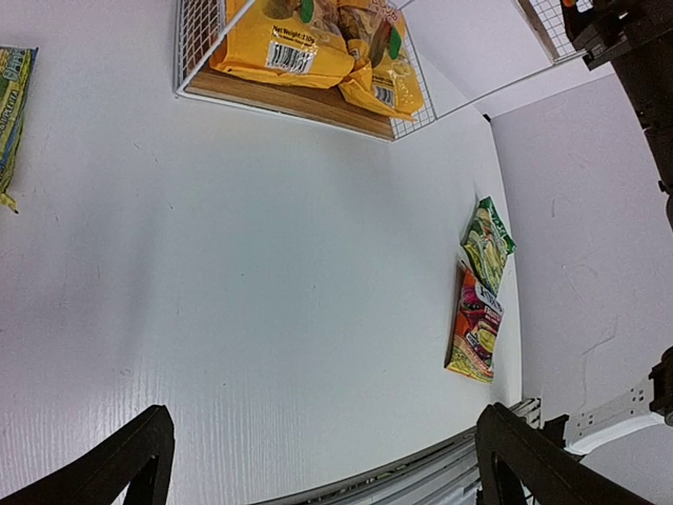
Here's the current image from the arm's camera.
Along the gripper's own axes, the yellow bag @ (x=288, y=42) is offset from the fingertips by 3.2 centimetres left, 12.7 centimetres up and 24.7 centimetres forward.
